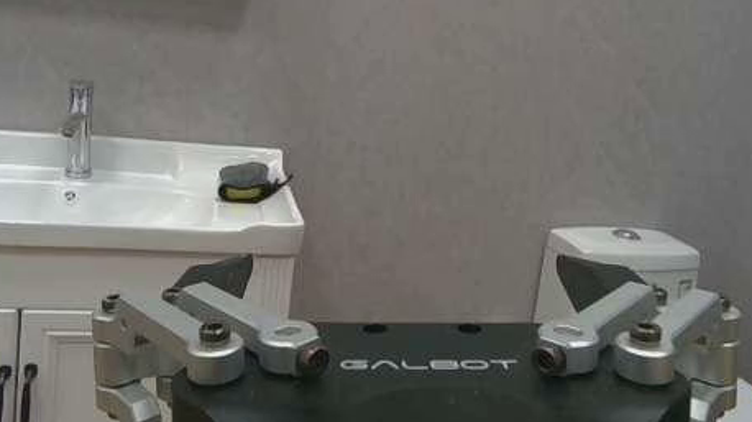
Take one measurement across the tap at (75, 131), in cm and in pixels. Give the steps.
True size ≈ 19.3 cm
Edge pixels: (75, 178), (77, 81)
Size in the image = sqrt((77 - 75)^2 + (178 - 81)^2) = 97 px
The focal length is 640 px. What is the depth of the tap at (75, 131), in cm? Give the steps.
Depth = focal length * true size / size in the image = 640 * 19.3 / 97 = 127.3 cm
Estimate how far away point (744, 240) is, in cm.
172.0
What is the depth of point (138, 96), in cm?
132.5
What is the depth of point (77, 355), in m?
0.921
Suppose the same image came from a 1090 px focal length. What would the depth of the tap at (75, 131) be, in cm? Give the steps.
Depth = focal length * true size / size in the image = 1090 * 19.3 / 97 = 216.9 cm
